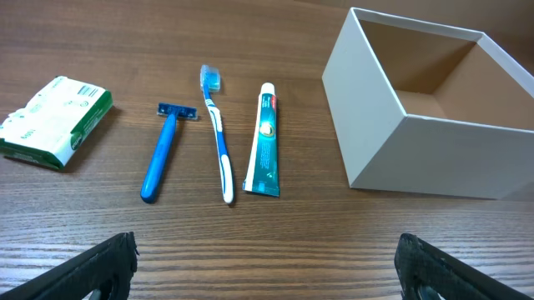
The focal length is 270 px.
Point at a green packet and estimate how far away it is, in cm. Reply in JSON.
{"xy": [45, 130], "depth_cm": 22.5}
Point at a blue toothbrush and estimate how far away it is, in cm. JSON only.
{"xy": [210, 77], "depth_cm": 33.3}
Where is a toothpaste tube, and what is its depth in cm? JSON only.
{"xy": [260, 183], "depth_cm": 25.3}
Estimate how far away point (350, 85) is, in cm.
29.8
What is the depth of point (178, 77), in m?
0.339
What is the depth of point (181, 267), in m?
0.202
